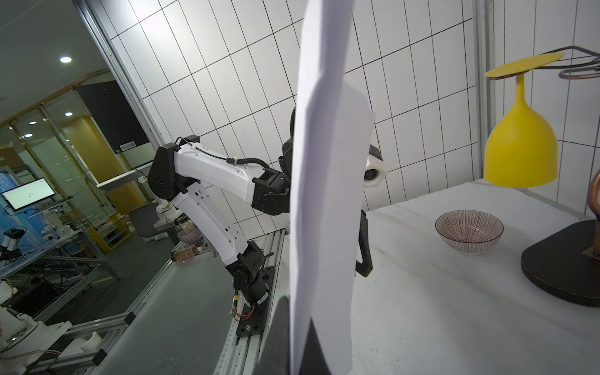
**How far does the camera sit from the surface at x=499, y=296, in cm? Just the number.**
37.4

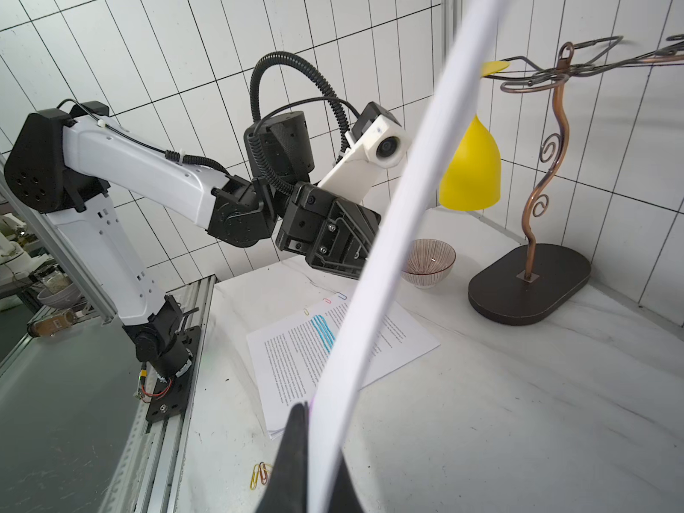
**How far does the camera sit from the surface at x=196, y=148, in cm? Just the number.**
63.5

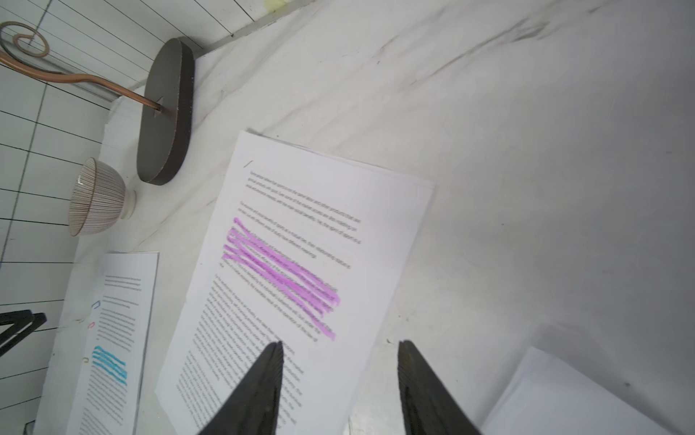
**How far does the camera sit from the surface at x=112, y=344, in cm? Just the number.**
37.7

